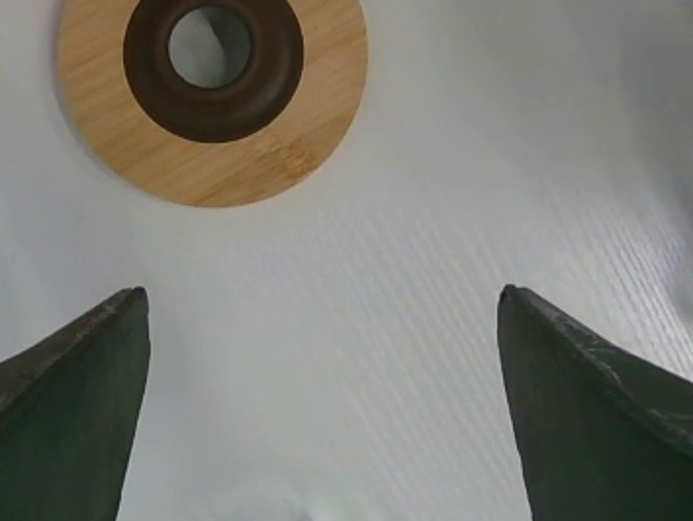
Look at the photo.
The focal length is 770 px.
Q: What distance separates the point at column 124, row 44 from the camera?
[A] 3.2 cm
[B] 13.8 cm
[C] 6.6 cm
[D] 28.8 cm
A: D
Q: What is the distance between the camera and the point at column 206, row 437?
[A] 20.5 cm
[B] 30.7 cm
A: B
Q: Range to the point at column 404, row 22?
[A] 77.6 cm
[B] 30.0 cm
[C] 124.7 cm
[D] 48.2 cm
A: B
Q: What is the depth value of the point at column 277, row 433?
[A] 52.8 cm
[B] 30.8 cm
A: B
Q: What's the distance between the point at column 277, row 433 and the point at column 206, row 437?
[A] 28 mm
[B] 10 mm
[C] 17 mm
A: A
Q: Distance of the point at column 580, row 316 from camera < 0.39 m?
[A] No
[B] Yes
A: B
